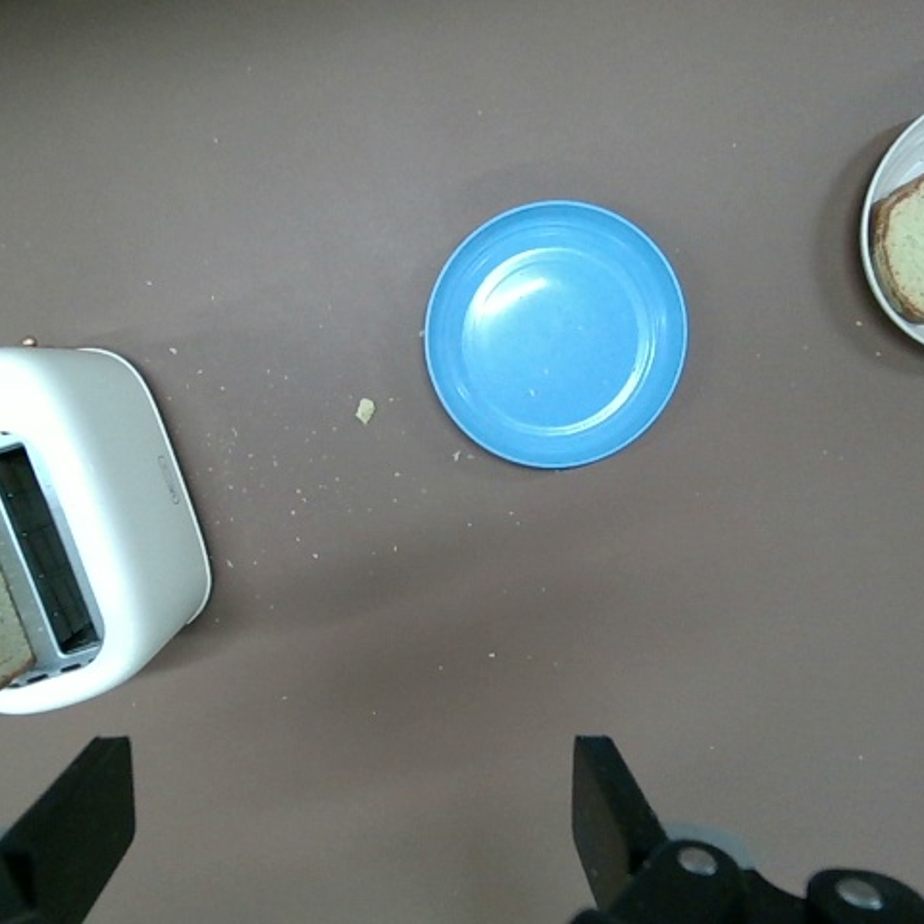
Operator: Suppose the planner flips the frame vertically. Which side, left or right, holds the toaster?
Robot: left
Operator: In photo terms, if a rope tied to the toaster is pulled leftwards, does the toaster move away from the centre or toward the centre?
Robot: away from the centre
